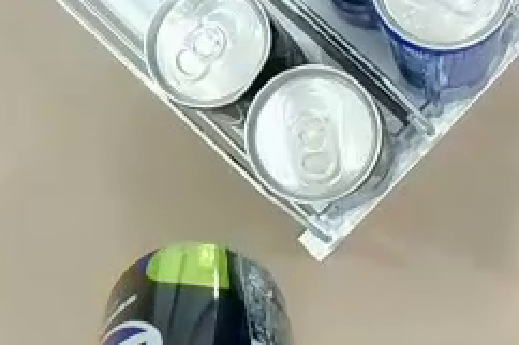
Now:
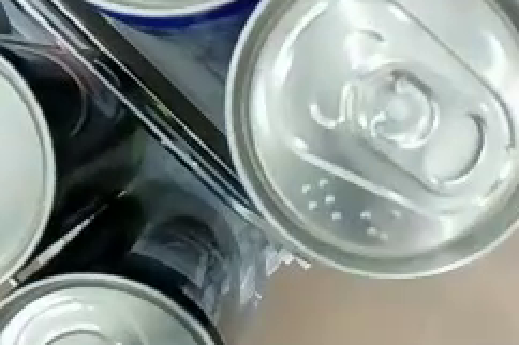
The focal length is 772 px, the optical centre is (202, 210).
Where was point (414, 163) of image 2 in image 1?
[452, 1]
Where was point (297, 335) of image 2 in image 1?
[431, 211]
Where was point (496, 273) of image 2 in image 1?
out of view
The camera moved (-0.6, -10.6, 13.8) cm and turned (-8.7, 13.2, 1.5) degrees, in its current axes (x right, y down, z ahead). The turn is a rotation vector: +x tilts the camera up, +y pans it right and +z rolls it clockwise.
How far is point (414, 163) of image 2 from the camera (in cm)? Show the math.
Same point in image 1: (452, 1)
Lens distortion: too large to triangulate
Depth ≈ 11.4 cm
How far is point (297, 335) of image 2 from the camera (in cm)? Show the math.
Same point in image 1: (431, 211)
Lens distortion: too large to triangulate
Depth ≈ 26.6 cm
